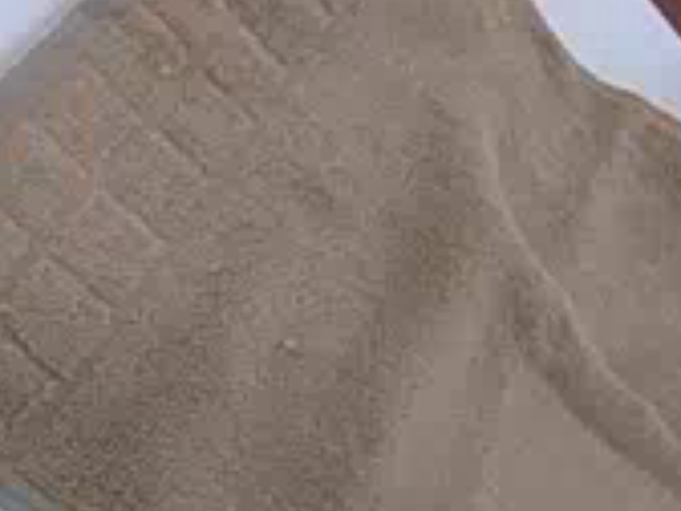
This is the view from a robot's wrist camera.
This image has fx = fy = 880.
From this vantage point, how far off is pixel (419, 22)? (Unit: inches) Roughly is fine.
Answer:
~15 inches
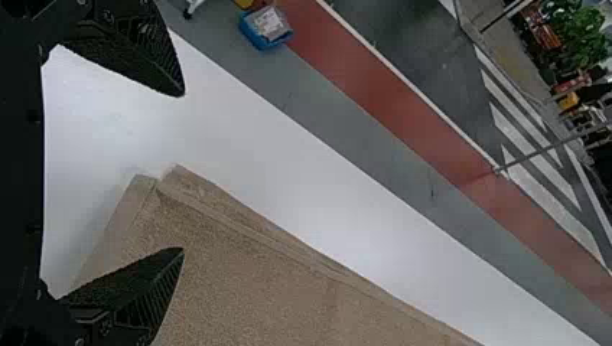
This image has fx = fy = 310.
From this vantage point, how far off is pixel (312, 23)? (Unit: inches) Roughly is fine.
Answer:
~92 inches
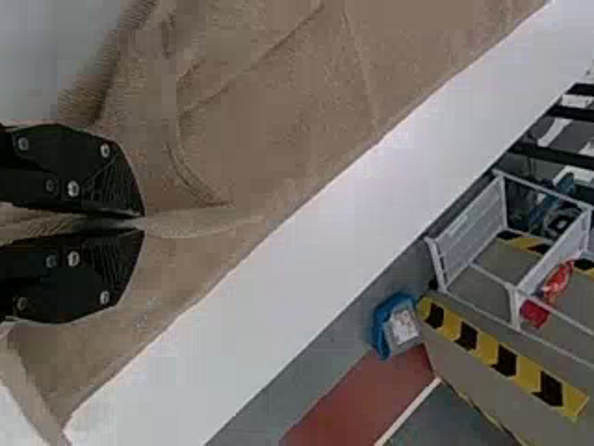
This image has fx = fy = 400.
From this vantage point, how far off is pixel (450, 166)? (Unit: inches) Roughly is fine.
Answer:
~18 inches
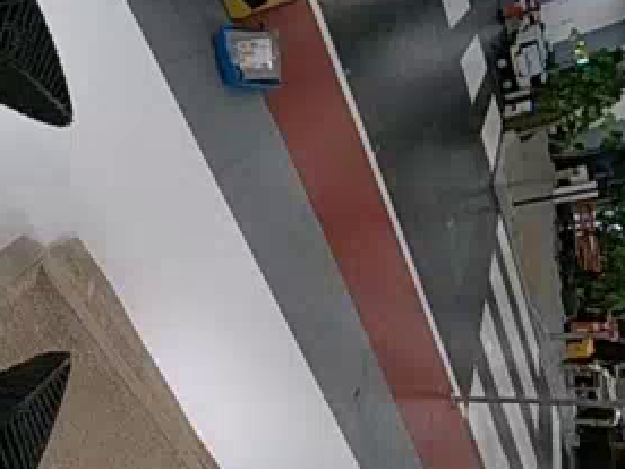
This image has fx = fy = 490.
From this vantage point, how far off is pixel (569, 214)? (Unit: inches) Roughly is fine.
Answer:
~340 inches
